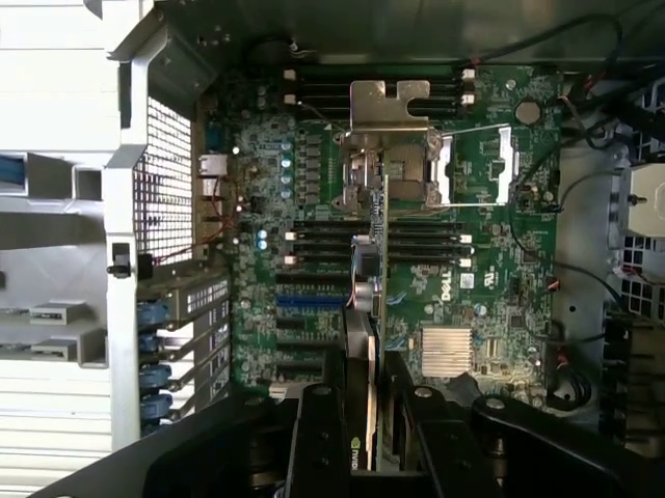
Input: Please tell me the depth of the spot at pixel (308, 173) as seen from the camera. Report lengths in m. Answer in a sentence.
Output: It's about 0.354 m away.
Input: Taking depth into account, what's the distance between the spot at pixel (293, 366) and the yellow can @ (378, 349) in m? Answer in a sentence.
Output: I don't see a yellow can.
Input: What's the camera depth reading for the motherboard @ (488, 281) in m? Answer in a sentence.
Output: The depth is 0.355 m.
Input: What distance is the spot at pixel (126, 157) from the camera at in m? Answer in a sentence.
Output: The depth is 0.222 m.
